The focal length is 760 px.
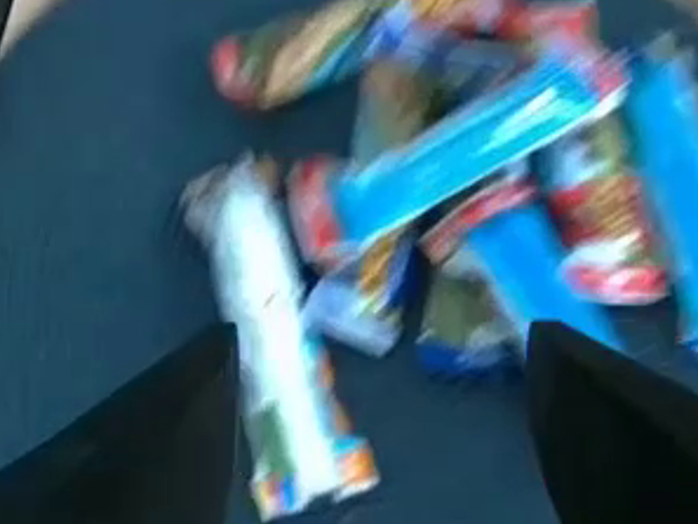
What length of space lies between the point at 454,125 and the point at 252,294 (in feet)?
0.318

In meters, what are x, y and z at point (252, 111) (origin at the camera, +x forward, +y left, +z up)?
(0.326, 0.042, 0.066)

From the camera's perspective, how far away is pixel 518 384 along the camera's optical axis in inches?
11.32

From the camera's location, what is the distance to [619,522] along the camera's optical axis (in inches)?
3.18

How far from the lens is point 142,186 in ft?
1.041

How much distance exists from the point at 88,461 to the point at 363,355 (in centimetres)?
23.0

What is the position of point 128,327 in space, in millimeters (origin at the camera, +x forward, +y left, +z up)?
(298, 88, -26)

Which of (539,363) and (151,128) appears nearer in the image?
(539,363)

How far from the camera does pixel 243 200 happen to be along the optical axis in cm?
29.4

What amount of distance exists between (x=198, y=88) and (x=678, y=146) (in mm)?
198

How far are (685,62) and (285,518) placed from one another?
0.251m

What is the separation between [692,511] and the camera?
68 millimetres

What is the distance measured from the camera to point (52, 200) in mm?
315

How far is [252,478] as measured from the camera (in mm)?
277

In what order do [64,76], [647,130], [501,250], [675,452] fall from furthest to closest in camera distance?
[64,76] → [647,130] → [501,250] → [675,452]

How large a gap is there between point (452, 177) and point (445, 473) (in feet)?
0.348

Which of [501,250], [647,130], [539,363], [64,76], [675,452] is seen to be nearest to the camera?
[675,452]

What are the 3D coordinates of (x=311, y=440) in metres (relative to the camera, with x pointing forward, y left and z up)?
(0.275, 0.014, -0.064)

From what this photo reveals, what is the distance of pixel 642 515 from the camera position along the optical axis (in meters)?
0.076

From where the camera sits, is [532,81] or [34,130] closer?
[532,81]

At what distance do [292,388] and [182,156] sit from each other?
0.372ft

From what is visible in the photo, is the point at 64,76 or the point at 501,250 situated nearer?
the point at 501,250

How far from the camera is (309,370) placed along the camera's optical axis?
280 mm
